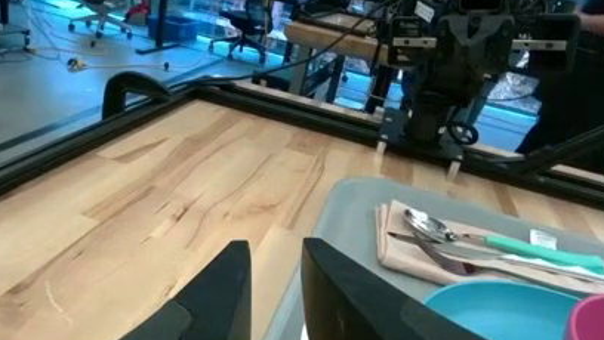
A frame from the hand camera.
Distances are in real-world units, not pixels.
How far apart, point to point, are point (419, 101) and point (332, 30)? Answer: 148.3 centimeters
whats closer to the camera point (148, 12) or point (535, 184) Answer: point (535, 184)
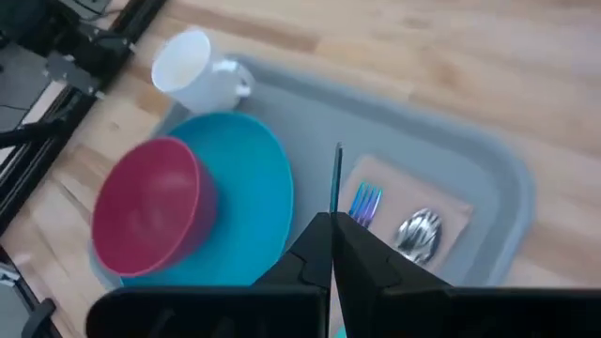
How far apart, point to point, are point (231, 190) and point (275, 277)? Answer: 32.6 centimeters
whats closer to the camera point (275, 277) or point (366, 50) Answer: point (275, 277)
